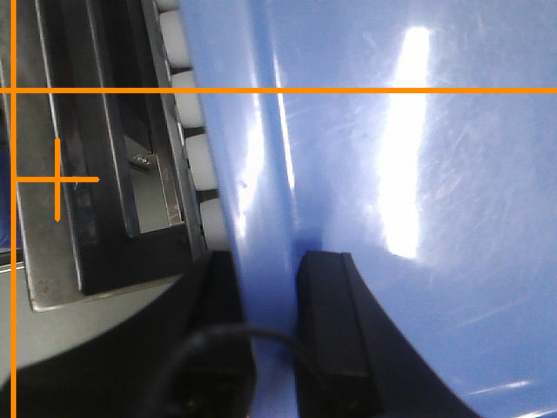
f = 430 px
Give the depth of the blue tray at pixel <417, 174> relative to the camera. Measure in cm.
12.4 centimetres
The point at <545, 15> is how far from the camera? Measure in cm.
12.3 centimetres
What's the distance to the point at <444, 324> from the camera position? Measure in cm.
13.6 centimetres
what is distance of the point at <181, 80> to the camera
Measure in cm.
24.4 centimetres
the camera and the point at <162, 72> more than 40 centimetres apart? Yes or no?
No
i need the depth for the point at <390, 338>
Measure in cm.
7.6 centimetres
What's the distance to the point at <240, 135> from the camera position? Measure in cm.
9.2 centimetres
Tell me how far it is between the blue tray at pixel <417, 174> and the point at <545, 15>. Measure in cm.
5.8 centimetres
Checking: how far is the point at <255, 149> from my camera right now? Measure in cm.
9.3 centimetres
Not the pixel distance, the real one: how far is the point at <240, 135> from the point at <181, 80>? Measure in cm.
16.6 centimetres
